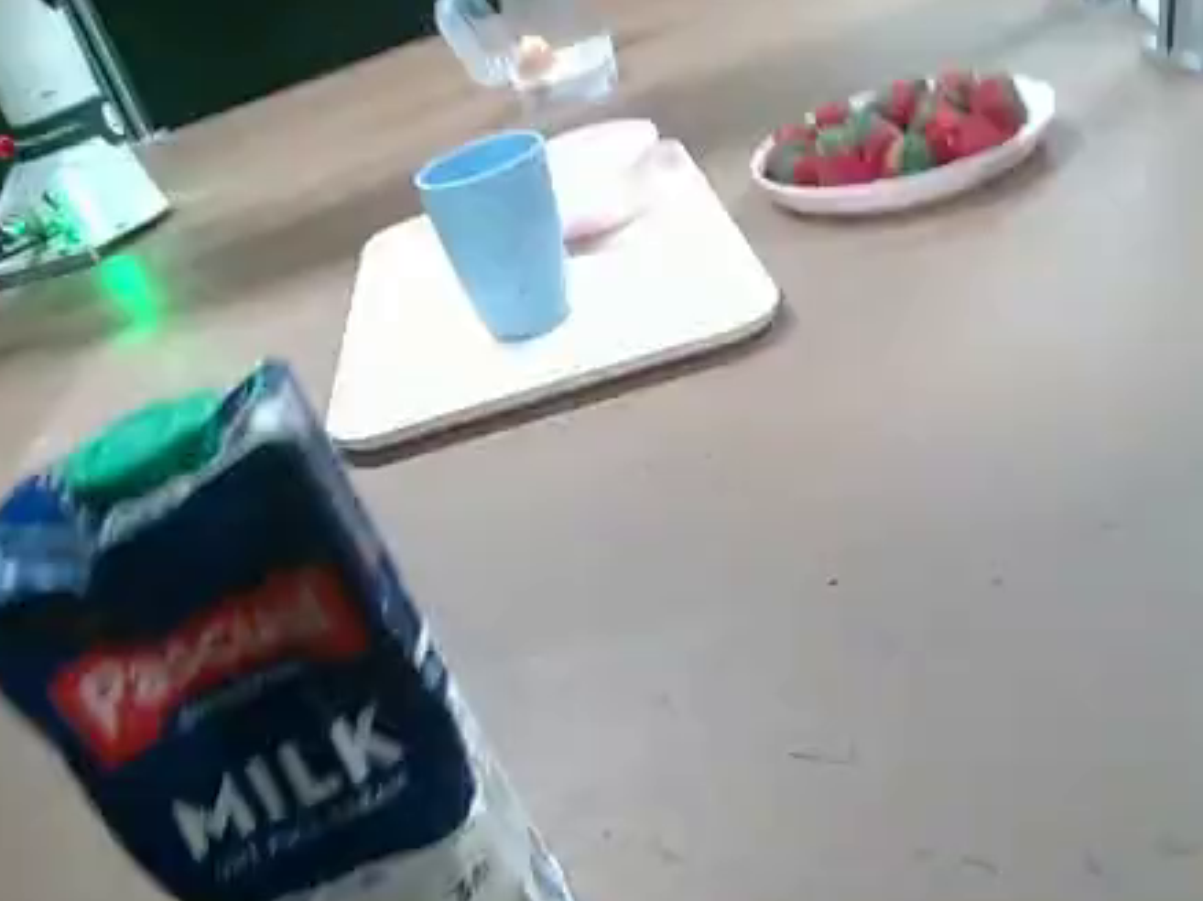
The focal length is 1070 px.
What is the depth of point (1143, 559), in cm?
35.9
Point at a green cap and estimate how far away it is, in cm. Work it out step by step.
Position in the image: (166, 440)
Edge pixels: (68, 484), (213, 418)
Size in the image = √((213 - 68)² + (484 - 418)²) = 159 px
True size ≈ 3.0 cm
Distance from the camera = focal length × true size / size in the image = 1070 × 3.0 / 159 = 20.2 cm
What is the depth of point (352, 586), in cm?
18.4
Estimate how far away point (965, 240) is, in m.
0.58
